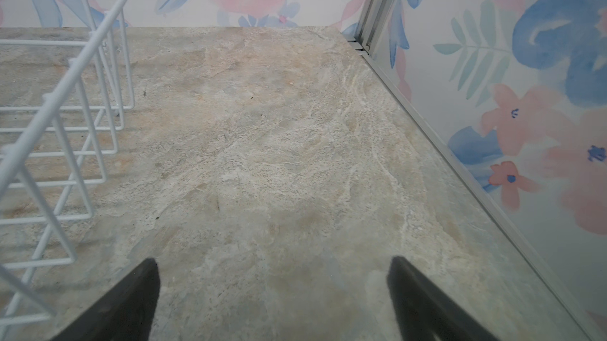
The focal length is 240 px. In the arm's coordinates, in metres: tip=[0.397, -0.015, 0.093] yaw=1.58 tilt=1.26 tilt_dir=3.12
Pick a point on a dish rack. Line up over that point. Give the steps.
Dish rack: pixel (18, 155)
Where the gripper would land: (258, 319)
Offset right in the picture: about -0.080 m
Offset up in the picture: about 0.017 m
Picture right, in the arm's axes = (cos(yaw), sin(yaw)) = (cos(1.58), sin(1.58)) = (-0.009, 1.000)
Picture up, in the arm's axes = (-sin(yaw), cos(yaw)) = (-1.000, -0.009)
Move = offset right * picture right + offset up * picture up = -0.080 * (-0.009, 1.000) + 0.017 * (-1.000, -0.009) = (-0.016, -0.080) m
Goal = tip + move = (0.397, -0.015) + (-0.016, -0.080) = (0.381, -0.095) m
Length of the move = sqrt((-0.016)^2 + (-0.080)^2) = 0.082 m
Already lined up (within 0.02 m)? 0.082 >= 0.02, so no
